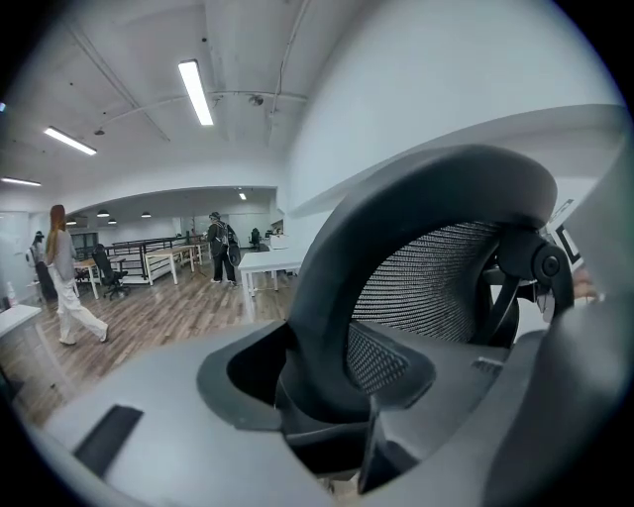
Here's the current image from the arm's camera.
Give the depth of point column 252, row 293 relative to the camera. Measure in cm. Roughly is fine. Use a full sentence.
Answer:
The estimated depth of point column 252, row 293 from the camera is 249 cm.
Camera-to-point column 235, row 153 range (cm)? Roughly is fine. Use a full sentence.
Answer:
The photo places point column 235, row 153 at a depth of 281 cm.
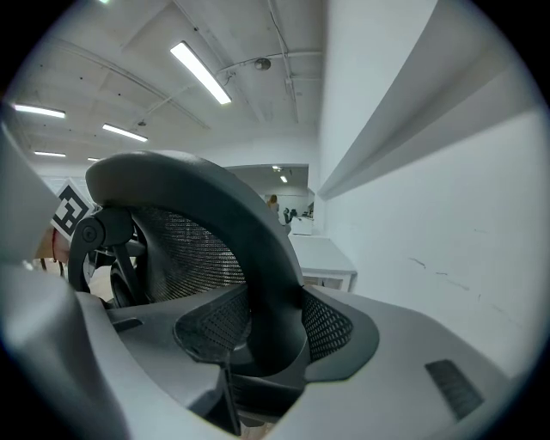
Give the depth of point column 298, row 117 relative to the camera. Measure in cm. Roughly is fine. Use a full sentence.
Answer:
The estimated depth of point column 298, row 117 from the camera is 235 cm.
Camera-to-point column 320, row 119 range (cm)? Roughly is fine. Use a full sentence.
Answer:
The photo places point column 320, row 119 at a depth of 172 cm.
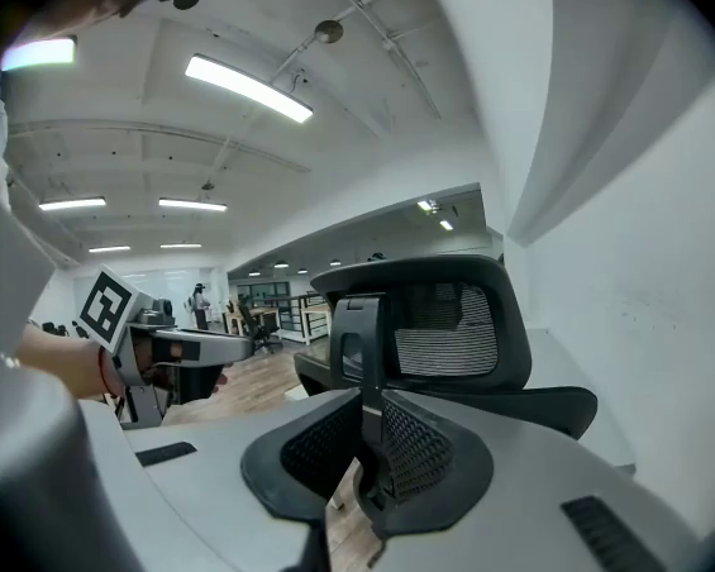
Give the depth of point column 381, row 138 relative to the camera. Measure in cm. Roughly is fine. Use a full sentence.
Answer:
The estimated depth of point column 381, row 138 from the camera is 243 cm.
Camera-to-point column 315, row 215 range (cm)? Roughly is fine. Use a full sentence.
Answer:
The photo places point column 315, row 215 at a depth of 335 cm.
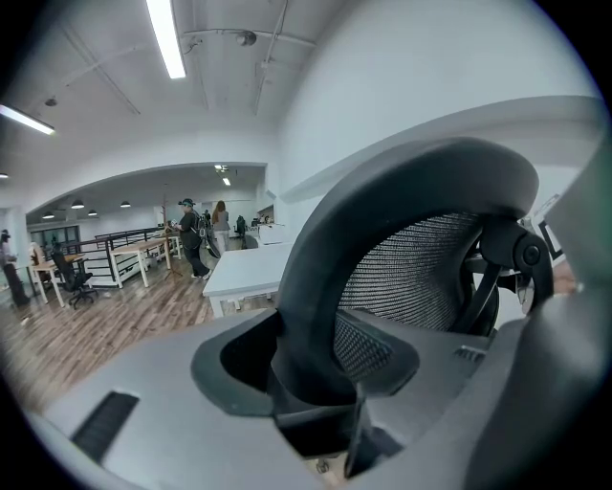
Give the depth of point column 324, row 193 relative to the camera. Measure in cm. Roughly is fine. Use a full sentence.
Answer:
The estimated depth of point column 324, row 193 from the camera is 139 cm.
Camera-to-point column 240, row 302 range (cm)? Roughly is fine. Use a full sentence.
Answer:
The photo places point column 240, row 302 at a depth of 181 cm.
